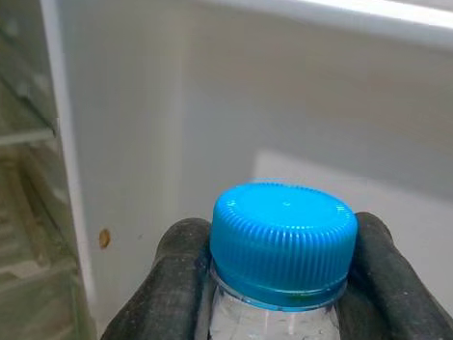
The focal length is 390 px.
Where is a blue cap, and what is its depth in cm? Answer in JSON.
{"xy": [284, 243], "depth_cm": 6.8}
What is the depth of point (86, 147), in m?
0.210
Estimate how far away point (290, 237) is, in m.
0.068
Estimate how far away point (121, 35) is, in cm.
19.0
